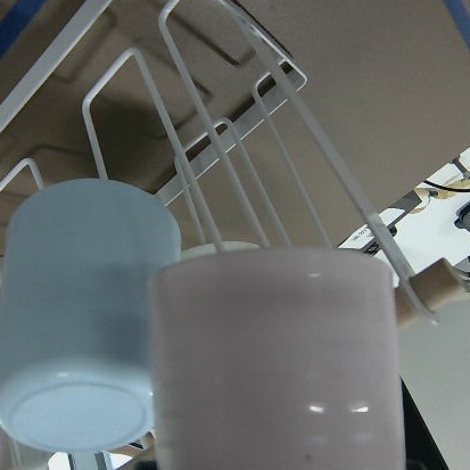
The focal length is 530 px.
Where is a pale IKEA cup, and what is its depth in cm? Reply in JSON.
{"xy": [274, 341], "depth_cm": 10.9}
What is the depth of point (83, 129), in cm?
29.1
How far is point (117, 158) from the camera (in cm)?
32.1
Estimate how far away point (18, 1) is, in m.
0.225
